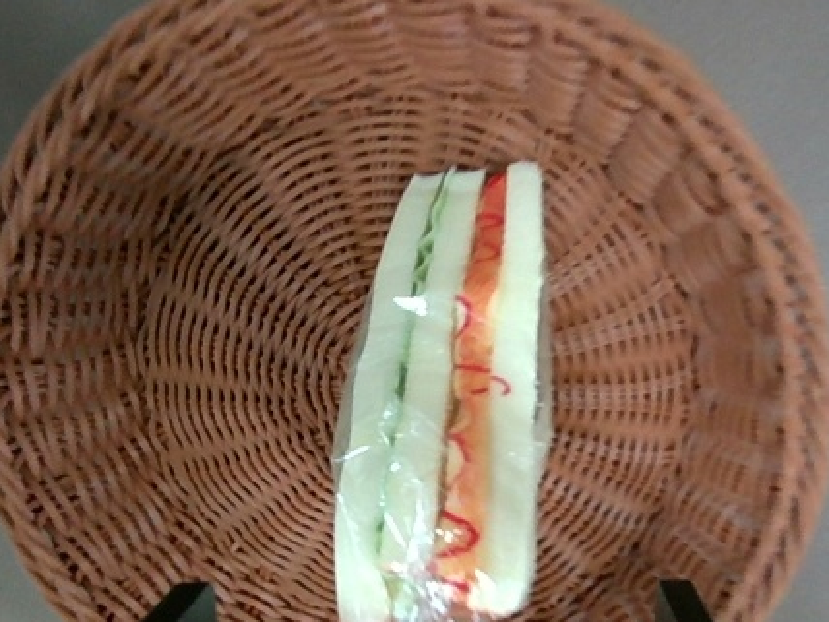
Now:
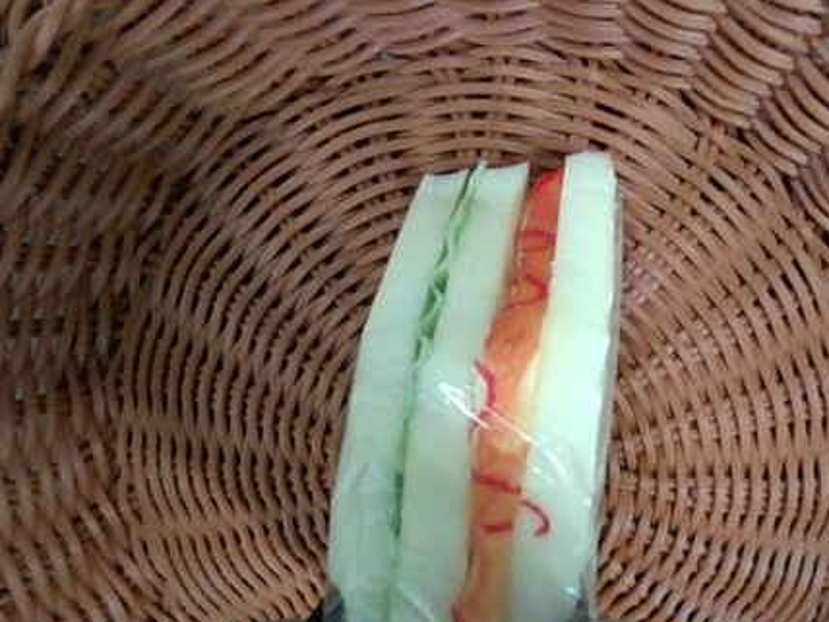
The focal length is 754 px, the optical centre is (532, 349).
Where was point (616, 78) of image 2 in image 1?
[477, 106]
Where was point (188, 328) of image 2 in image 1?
[192, 304]
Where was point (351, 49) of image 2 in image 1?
[293, 100]
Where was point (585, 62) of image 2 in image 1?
[455, 96]
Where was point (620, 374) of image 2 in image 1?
hidden
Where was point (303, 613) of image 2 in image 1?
on the gripper
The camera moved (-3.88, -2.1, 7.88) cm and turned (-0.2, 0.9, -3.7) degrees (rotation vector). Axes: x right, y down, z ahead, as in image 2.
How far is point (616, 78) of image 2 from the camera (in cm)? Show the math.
In image 1: (477, 106)
Lens distortion: small
Without the rotation = (477, 106) rotated by (0.2, -0.9, 3.7) degrees = (481, 99)
Disparity in x = 481 - 616 = -135 px
Pixels from centre = 481 - 532 = -51 px
Depth = (focal length · move right - pixels from centre · move ahead) / disparity = (754 · (-3.88) - (-51) · 7.88) / (-135) = (-2925.52 - (-401.88)) / (-135) = -2523.64 / (-135) = 18.7 cm
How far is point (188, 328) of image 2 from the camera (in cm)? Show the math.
In image 1: (192, 304)
Lens distortion: small
Without the rotation = (192, 304) rotated by (0.2, -0.9, 3.7) degrees = (181, 279)
Disparity in y = 279 - 328 = -49 px
Pixels from centre = 279 - 349 = -70 px
Depth = (focal length · move down - pixels from centre · move ahead) / disparity = (754 · (-2.1) - (-70) · 7.88) / (-49) = (-1583.4 - (-551.6)) / (-49) = -1031.8 / (-49) = 21.1 cm
